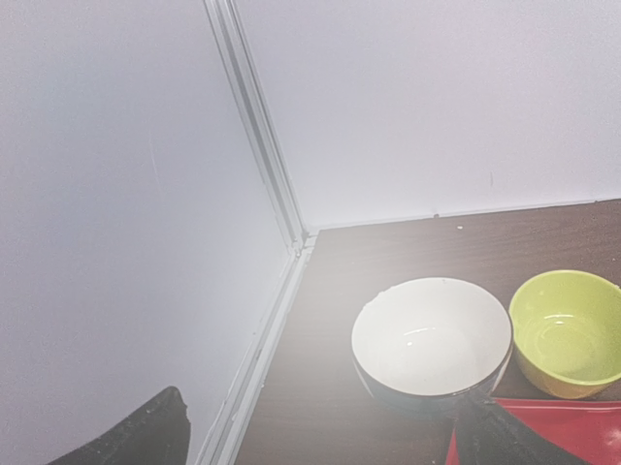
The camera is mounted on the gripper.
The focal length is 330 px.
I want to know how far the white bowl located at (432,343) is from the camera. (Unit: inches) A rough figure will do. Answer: approx. 10 in
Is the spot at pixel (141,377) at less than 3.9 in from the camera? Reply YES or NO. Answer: NO
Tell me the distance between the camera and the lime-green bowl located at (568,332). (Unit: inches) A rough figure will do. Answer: approx. 9 in
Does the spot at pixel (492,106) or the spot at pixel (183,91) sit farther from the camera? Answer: the spot at pixel (492,106)
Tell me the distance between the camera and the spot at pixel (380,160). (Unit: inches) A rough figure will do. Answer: approx. 18 in
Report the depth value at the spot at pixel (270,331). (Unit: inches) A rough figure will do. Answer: approx. 14 in
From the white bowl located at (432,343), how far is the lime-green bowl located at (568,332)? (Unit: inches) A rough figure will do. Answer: approx. 5 in
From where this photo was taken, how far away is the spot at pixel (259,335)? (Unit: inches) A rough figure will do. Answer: approx. 15 in
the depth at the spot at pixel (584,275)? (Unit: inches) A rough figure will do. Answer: approx. 8 in
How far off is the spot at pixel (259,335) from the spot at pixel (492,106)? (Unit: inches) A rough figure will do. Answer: approx. 17 in
